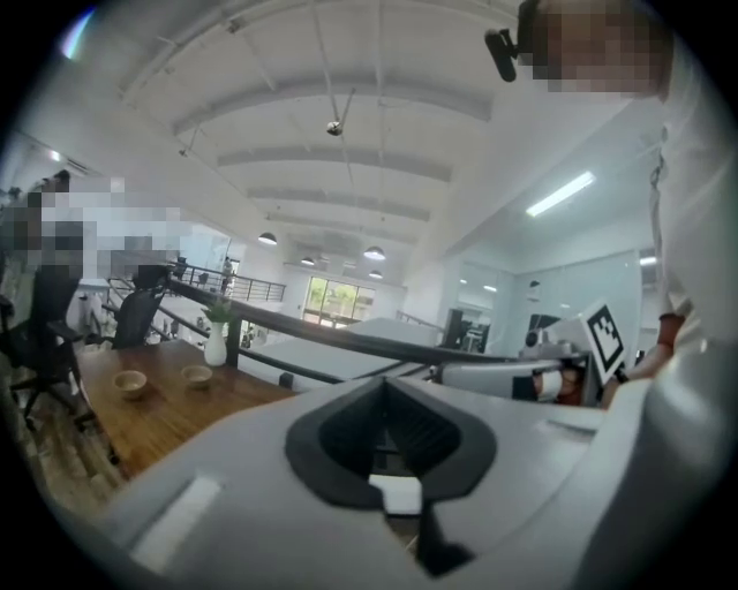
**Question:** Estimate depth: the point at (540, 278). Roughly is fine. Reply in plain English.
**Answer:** From where the picture was taken, the point at (540, 278) is about 2.7 m away.

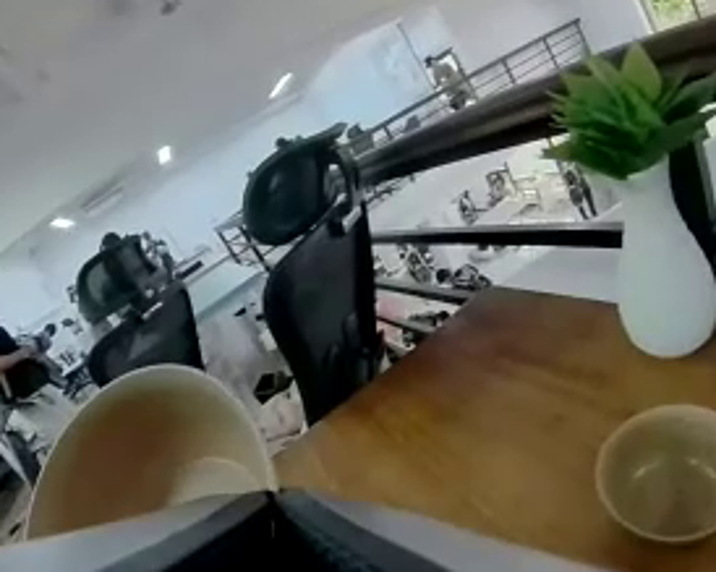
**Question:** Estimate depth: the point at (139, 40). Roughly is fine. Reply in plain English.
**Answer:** From where the picture was taken, the point at (139, 40) is about 3.6 m away.

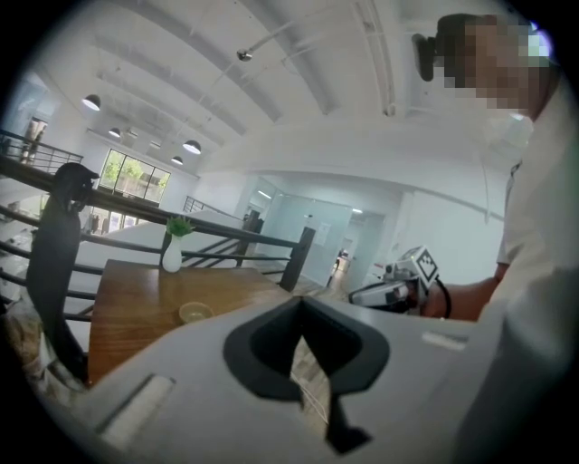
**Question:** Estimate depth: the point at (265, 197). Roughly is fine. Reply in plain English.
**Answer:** From where the picture was taken, the point at (265, 197) is about 4.8 m away.

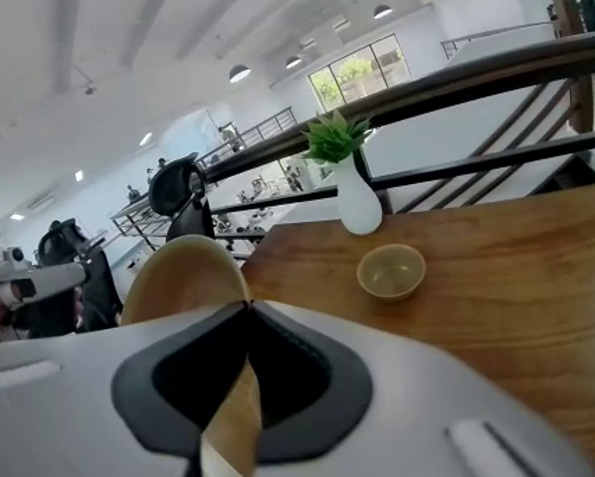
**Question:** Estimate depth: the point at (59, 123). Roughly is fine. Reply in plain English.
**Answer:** From where the picture was taken, the point at (59, 123) is about 1.9 m away.

